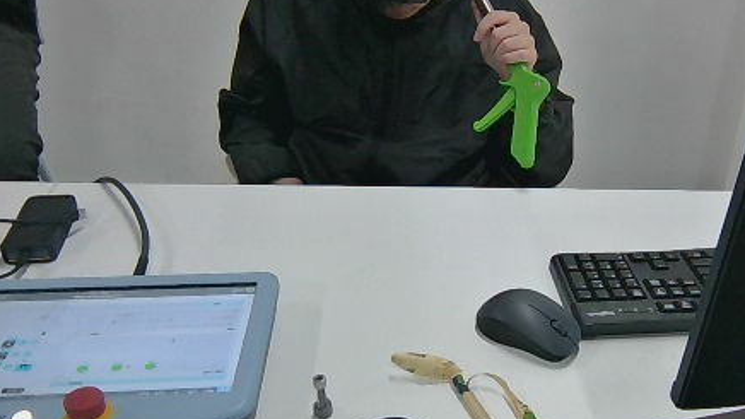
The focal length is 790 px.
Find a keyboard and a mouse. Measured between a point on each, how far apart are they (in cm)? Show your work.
Keyboard: at (617, 293), depth ≈ 83.1 cm
Mouse: at (523, 318), depth ≈ 76.6 cm
Gap across the image ≈ 10.4 cm
Depth gap = 83.1 - 76.6 = 6.5 cm
Total distance = √(gap across the image² + depth gap²) = √(10.4² + 6.5²) = 12.3 cm
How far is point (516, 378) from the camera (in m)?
0.733
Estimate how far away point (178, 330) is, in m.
0.723
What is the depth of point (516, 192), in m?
1.062
